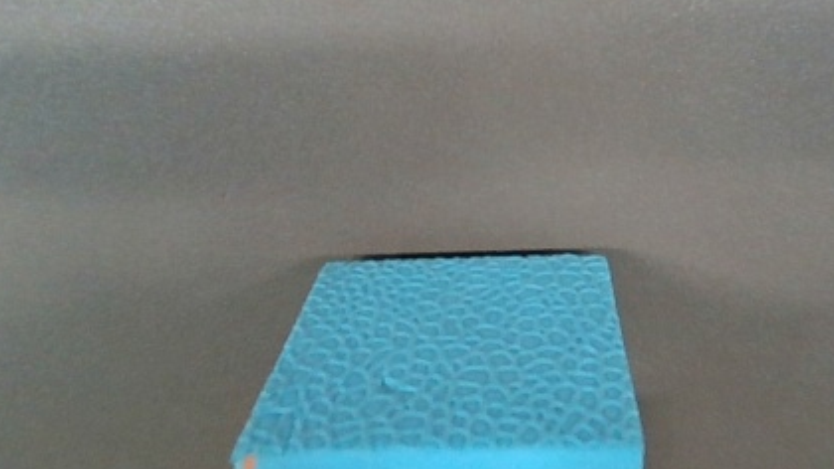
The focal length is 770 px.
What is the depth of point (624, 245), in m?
0.165
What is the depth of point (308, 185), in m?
0.164
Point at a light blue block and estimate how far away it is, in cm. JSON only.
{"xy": [439, 454], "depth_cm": 10.5}
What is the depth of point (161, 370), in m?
0.176
